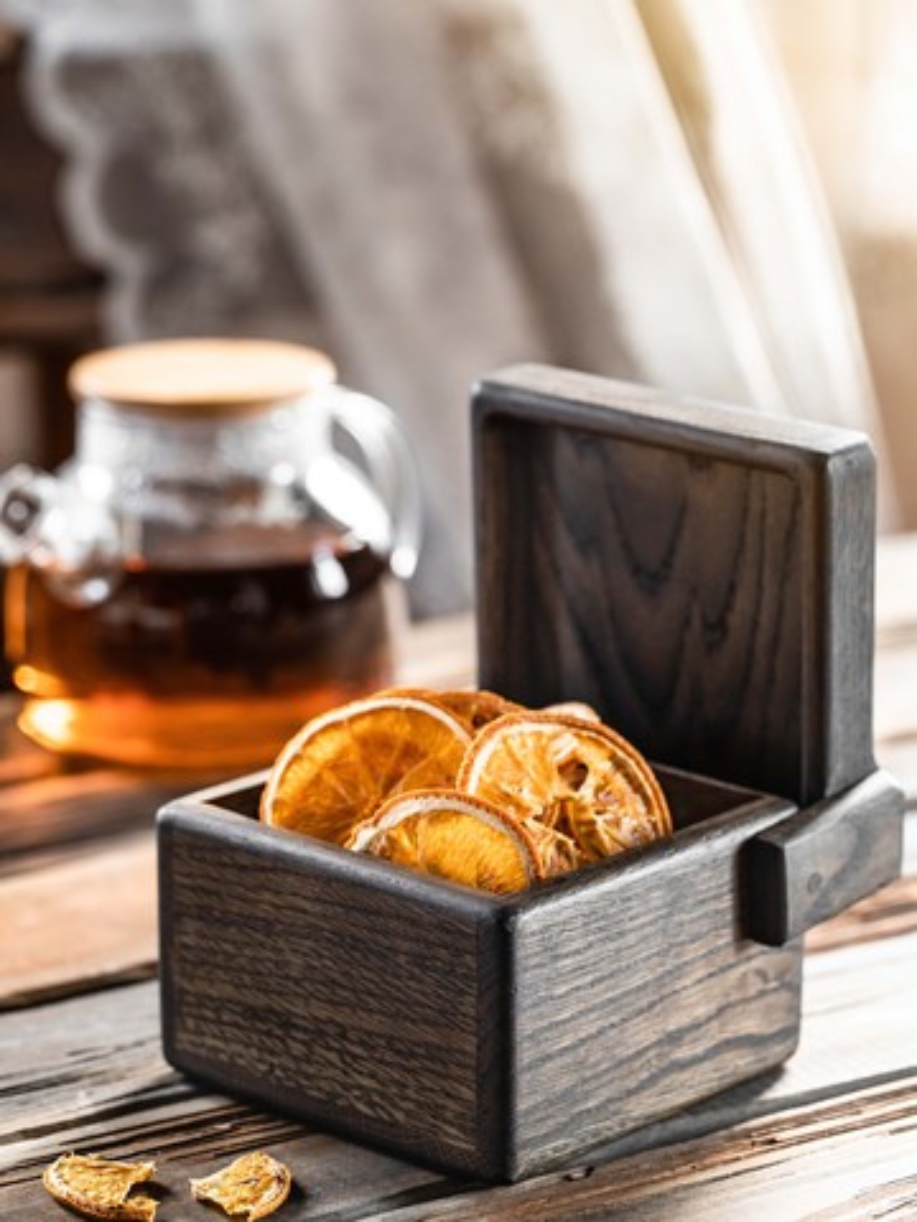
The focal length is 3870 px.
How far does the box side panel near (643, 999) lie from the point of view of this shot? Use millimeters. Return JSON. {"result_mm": 1039}
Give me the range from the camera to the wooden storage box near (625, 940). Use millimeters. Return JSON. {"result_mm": 1027}
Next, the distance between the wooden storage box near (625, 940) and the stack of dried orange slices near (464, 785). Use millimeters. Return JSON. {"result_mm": 59}
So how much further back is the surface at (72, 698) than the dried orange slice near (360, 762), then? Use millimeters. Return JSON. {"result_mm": 326}
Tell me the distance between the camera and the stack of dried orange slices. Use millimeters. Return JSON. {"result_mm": 1031}
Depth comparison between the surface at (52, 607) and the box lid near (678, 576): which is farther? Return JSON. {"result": "surface at (52, 607)"}
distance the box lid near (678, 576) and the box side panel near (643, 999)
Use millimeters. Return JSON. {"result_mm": 146}
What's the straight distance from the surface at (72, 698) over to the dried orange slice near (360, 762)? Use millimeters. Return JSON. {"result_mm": 344}
